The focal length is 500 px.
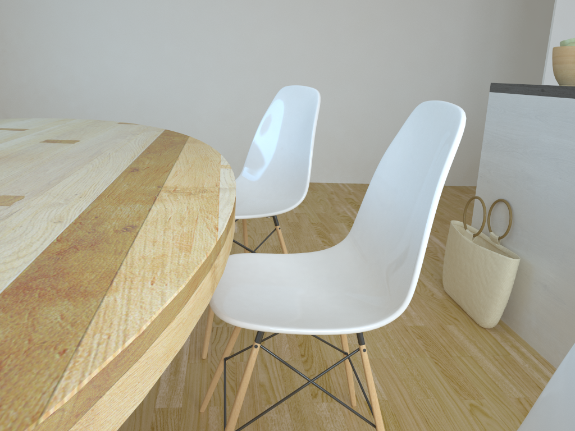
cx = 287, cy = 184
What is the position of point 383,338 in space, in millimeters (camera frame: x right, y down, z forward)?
(359, 574, 1851)

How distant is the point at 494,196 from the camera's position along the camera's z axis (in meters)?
2.11

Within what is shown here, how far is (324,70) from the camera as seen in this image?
4281mm

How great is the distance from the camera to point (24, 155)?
3.77ft

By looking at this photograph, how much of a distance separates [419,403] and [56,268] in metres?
1.28

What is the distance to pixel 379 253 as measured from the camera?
1.18m

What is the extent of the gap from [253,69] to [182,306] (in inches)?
152

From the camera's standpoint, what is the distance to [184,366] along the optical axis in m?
1.61

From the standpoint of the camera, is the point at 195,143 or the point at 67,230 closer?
the point at 67,230

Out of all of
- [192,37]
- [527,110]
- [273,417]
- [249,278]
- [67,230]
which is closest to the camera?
[67,230]

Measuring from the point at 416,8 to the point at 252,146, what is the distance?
286 cm

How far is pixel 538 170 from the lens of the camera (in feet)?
6.00

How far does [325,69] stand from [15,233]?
12.7 feet

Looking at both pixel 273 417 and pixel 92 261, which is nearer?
pixel 92 261

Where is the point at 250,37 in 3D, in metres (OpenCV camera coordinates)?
(-0.31, -1.23, 4.14)

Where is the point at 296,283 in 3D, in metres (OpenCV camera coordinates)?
(0.02, 0.24, 1.20)

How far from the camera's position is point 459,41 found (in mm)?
4372

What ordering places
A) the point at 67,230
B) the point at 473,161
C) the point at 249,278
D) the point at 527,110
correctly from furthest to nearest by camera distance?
1. the point at 473,161
2. the point at 527,110
3. the point at 249,278
4. the point at 67,230

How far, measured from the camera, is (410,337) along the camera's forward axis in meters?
1.87

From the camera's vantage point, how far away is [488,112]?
2.18 meters

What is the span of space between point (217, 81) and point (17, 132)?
9.15ft

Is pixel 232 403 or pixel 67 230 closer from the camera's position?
pixel 67 230

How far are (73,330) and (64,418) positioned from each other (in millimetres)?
95
